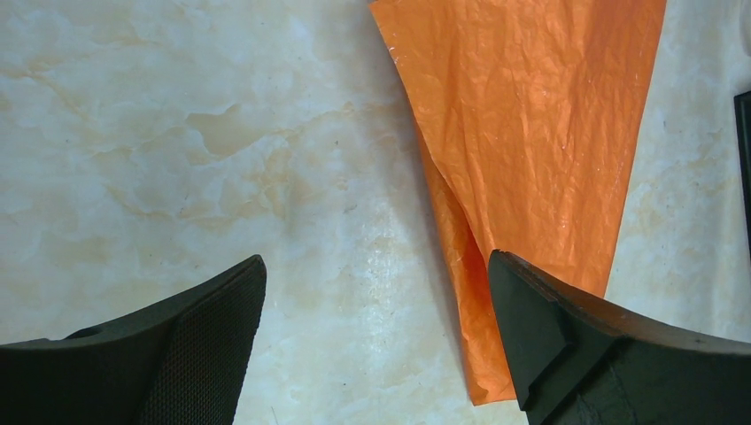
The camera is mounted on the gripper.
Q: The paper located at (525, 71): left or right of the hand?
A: right
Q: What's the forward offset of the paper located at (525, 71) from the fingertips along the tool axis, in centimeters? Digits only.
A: 15.1
